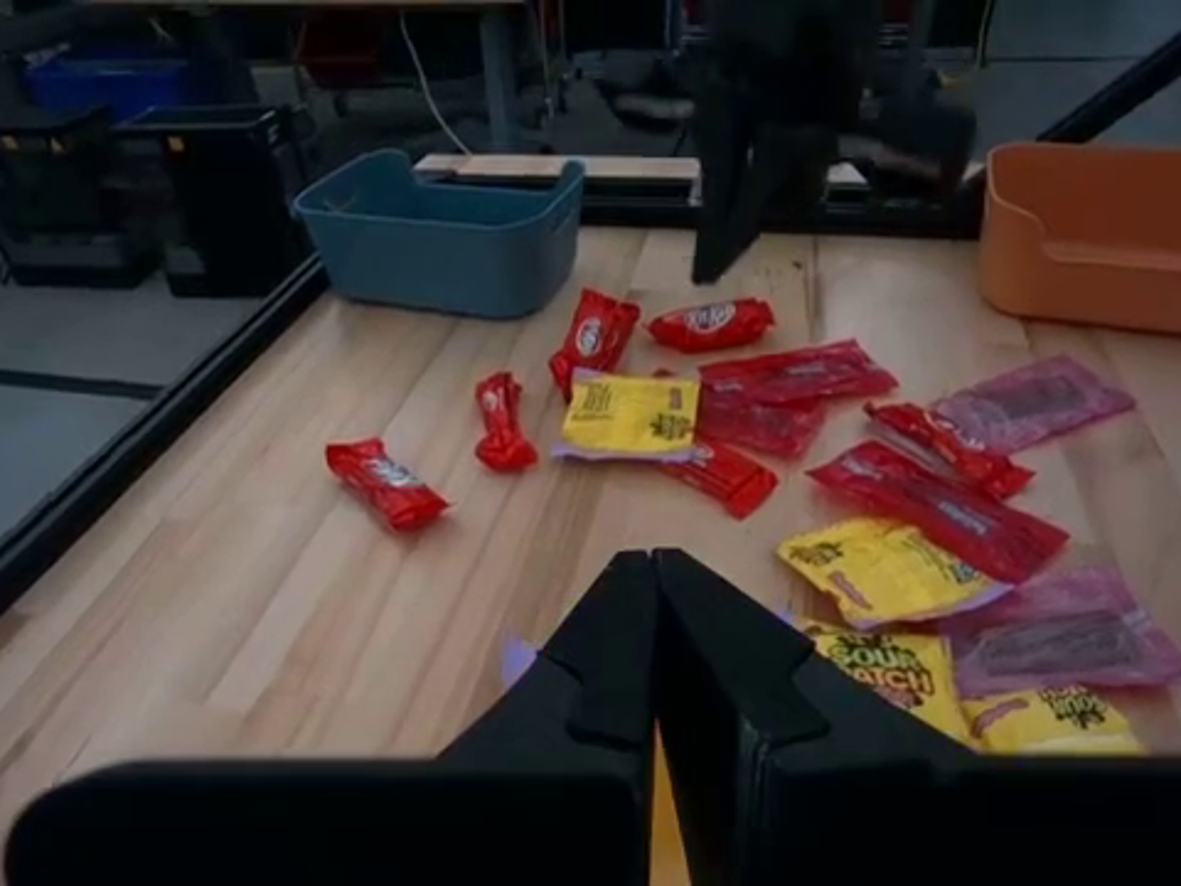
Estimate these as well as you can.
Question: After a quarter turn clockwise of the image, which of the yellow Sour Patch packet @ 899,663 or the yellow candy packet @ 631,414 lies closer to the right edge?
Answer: The yellow candy packet.

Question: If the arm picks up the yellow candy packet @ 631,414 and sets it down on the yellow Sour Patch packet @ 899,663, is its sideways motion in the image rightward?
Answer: Yes.

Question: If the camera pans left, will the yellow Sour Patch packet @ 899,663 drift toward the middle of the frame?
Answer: No.

